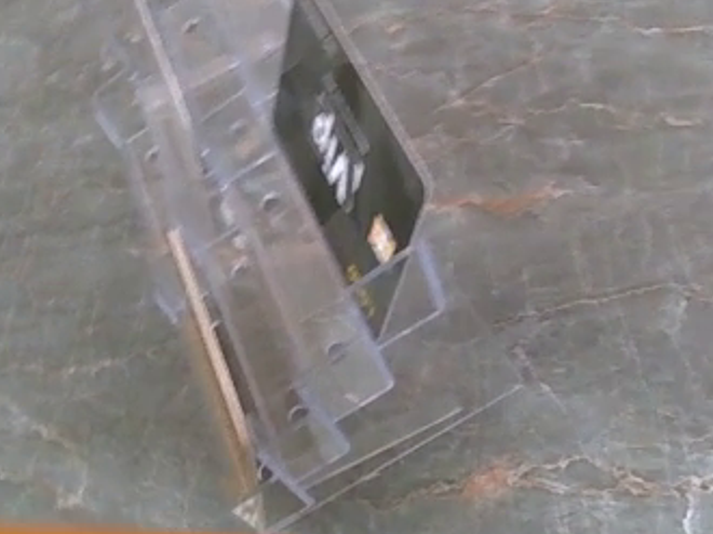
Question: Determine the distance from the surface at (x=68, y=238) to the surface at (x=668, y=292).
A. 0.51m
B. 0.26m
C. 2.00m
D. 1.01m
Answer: B

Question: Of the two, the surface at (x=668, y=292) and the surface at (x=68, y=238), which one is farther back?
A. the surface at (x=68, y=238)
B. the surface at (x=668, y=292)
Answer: A

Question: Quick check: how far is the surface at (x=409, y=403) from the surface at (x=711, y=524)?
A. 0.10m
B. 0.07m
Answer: A

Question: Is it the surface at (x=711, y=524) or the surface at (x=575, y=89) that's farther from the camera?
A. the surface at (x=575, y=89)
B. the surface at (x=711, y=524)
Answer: A

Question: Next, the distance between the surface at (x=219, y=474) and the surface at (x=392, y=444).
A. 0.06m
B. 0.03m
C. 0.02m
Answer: A

